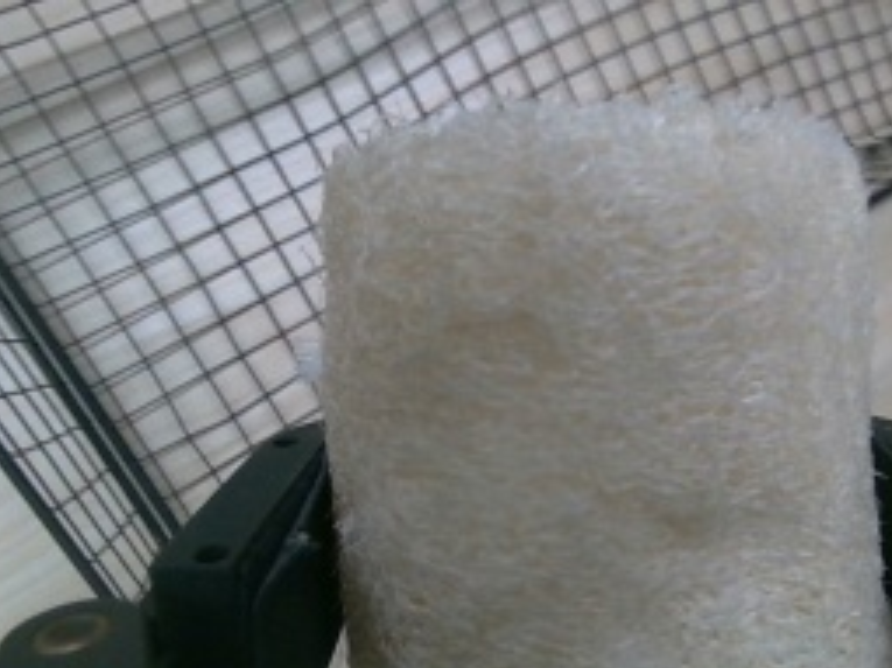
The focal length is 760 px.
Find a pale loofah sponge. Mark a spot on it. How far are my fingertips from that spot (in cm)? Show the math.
Where the fingertips would meet: at (593, 470), depth: about 11.4 cm
Pale loofah sponge: at (603, 473), depth: about 6.7 cm
Ahead = object depth - fingertip depth = 6.7 - 11.4 = -4.7 cm
Right of the fingertips: about -0.3 cm
Down from the fingertips: about -0.3 cm
Straight-line distance = sqrt(ahead^2 + right^2 + down^2) = sqrt((-4.7)^2 + (-0.3)^2 + (-0.3)^2) = 4.7 cm
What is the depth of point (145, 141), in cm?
22.5
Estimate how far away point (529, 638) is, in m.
0.069
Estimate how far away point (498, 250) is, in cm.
6.5
